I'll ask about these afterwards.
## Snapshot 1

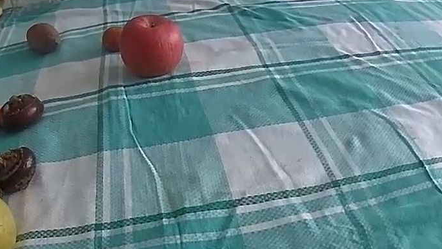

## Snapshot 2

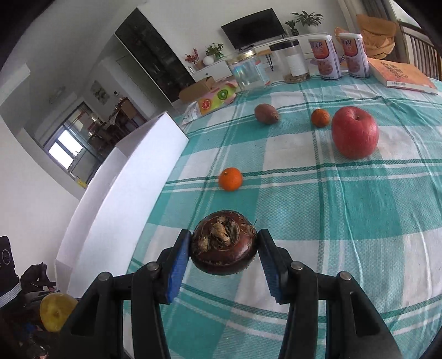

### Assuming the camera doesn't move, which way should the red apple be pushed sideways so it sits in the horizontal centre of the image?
left

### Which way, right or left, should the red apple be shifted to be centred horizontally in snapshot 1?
right

